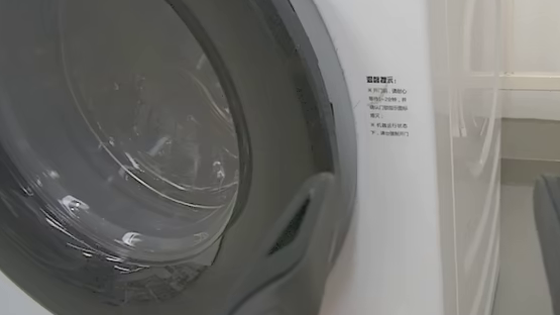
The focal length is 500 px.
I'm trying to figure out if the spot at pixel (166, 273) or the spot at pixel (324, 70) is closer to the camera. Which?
The spot at pixel (324, 70).

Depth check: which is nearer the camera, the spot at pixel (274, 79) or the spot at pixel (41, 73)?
The spot at pixel (274, 79).

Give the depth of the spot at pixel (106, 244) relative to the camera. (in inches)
23.5 inches.

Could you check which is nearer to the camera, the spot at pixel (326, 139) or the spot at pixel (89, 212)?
The spot at pixel (326, 139).

